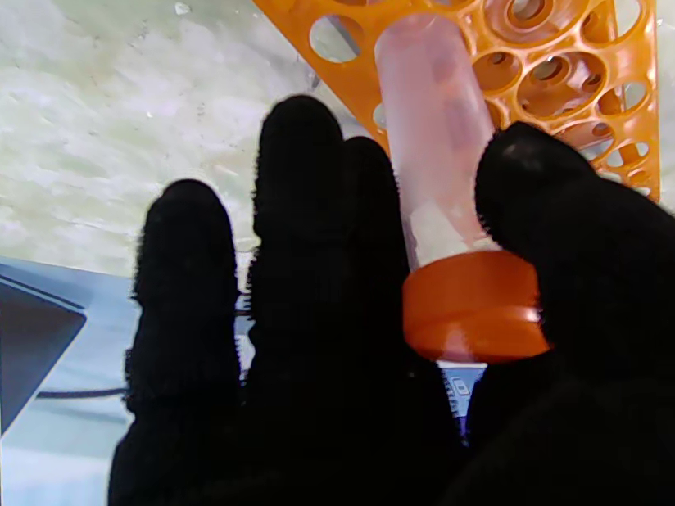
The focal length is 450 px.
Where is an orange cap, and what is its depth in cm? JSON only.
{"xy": [473, 316], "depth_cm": 8.4}
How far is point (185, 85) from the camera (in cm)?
20.6
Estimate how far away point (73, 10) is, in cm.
17.3
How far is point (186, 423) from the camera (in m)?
0.082
